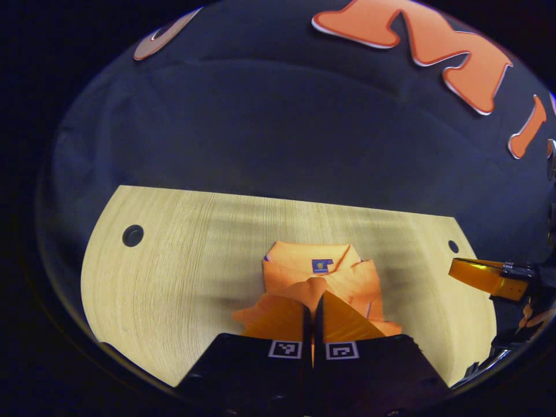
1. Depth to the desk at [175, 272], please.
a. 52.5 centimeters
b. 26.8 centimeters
b
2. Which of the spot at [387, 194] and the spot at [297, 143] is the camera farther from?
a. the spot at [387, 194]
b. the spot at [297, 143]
a
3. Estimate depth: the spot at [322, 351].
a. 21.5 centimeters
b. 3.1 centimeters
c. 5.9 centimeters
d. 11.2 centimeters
c
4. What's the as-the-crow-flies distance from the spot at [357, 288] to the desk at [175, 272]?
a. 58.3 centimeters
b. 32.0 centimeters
b
